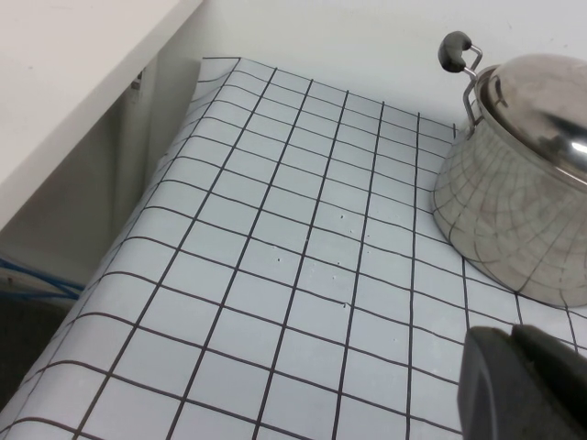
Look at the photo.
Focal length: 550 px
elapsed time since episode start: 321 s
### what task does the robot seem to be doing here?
Possibly reaching for the metal pot

### which of the surface at [133, 104] and the surface at [298, 297] does the camera see from farther away
Between the surface at [133, 104] and the surface at [298, 297], the one lying at greater depth is the surface at [133, 104].

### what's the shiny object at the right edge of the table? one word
Pot

### I'd like to know the distance between the surface at [143, 143] and the pot near [514, 225].
In the real scene, the surface at [143, 143] and the pot near [514, 225] are separated by 0.523 m, point to point.

### Compute the depth of the pot near [514, 225] in camera coordinates.
The distance from the camera to the pot near [514, 225] is 0.480 m.

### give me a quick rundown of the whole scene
A shiny metal pot with a lid and a dark-gripped handle sits at the right on a white cloth with a black grid pattern. A dark gripper part shows at the lower right, and a white surface edge runs along the upper left. Some blue cables are visible at the far left below it.

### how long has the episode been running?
321 s

### From the camera's point of view, which is nearer: the surface at [143, 143] or the surface at [533, 236]?
When the surface at [143, 143] and the surface at [533, 236] are compared by distance to the camera, the closer is the surface at [533, 236].

